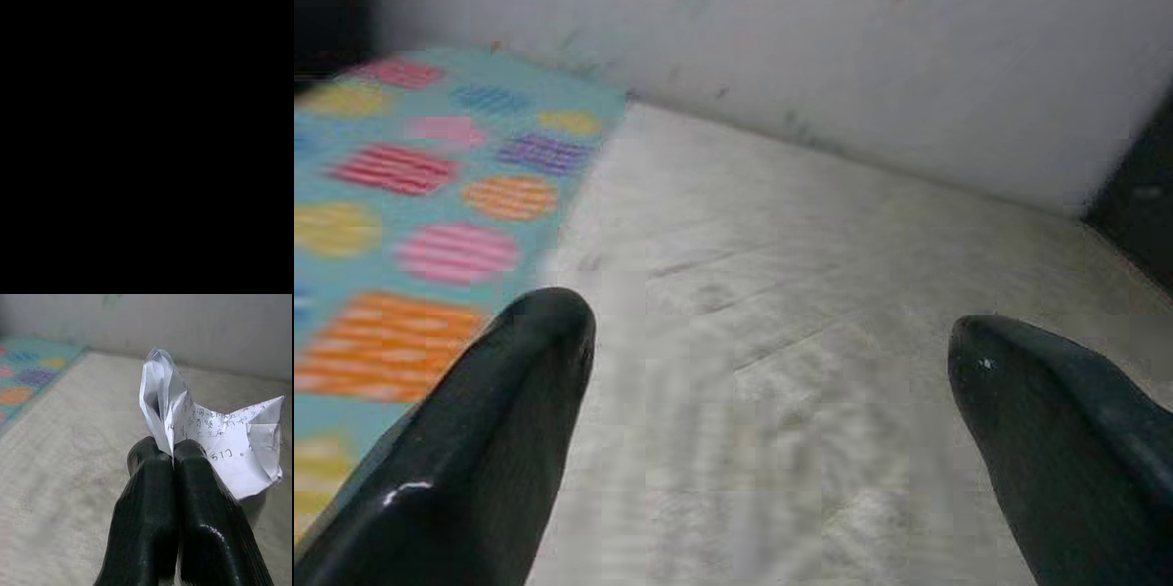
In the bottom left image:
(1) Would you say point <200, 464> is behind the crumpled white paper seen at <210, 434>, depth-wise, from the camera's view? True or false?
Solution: false
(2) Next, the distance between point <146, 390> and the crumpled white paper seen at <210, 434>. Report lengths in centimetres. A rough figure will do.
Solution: Best guess: 5 centimetres.
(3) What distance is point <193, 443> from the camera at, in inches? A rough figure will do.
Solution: Estimated at 4 inches.
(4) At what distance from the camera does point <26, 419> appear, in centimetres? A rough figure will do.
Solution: 75 centimetres from the camera.
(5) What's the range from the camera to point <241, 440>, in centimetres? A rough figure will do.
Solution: Roughly 13 centimetres from the viewpoint.
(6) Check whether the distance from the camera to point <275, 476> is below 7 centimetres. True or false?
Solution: false
